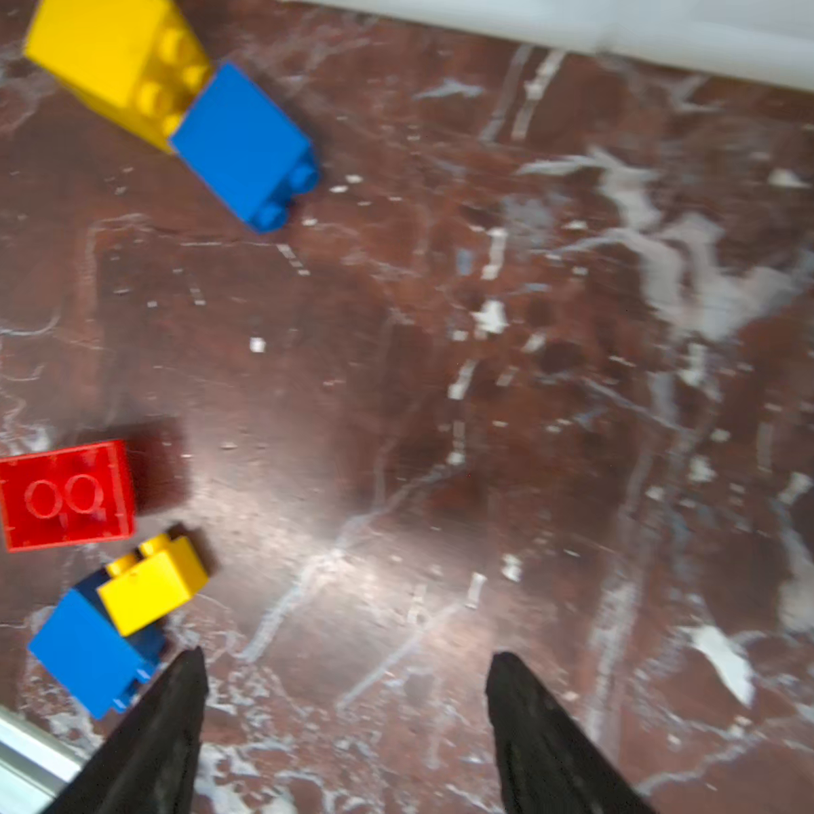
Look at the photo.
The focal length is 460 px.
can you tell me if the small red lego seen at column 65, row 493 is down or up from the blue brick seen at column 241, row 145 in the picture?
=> down
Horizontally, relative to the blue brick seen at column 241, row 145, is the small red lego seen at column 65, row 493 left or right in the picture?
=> left
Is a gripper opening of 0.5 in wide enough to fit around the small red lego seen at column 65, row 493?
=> Nope.
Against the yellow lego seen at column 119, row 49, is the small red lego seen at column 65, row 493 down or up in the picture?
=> down
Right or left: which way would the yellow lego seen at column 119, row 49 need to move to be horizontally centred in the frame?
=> right
